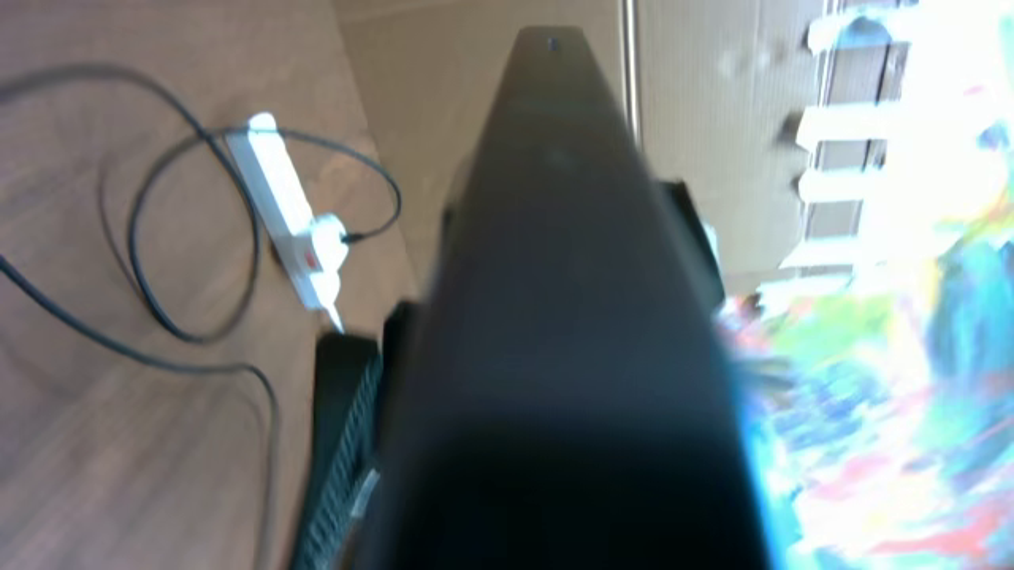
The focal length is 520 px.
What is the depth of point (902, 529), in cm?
140.7
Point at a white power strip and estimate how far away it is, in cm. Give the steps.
Pixel: (308, 236)
Endpoints: (250, 120), (337, 294)
Span in pixels = √((337 - 250)² + (294 - 120)²) = 195 px
True span ≈ 20.1 cm
Depth = focal length × true span / span in pixels = 520 × 20.1 / 195 = 53.6 cm
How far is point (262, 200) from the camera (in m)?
0.50
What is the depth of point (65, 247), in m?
0.30
